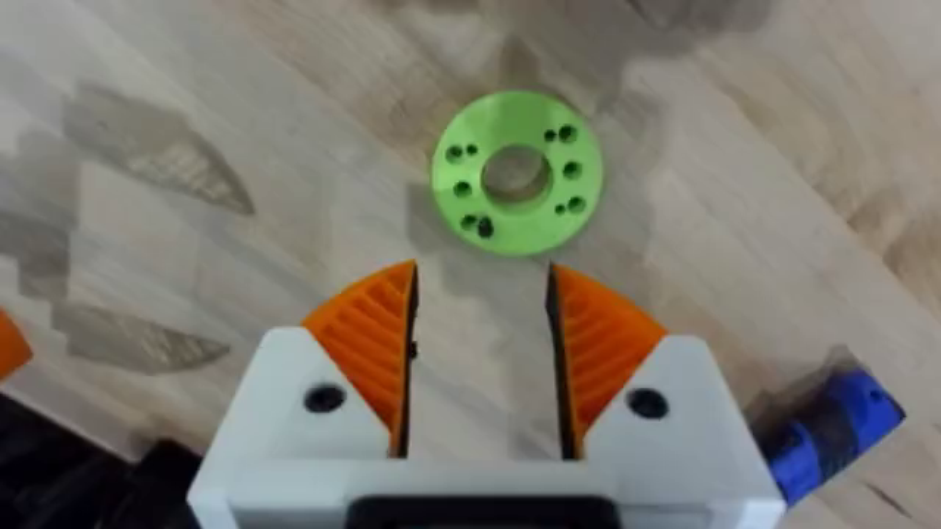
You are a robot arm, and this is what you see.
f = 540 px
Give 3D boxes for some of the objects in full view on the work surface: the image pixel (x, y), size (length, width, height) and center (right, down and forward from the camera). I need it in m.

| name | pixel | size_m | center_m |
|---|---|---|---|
| green round disc | [496, 121] | [0.085, 0.083, 0.023] | [0.025, -0.048, 0.283] |

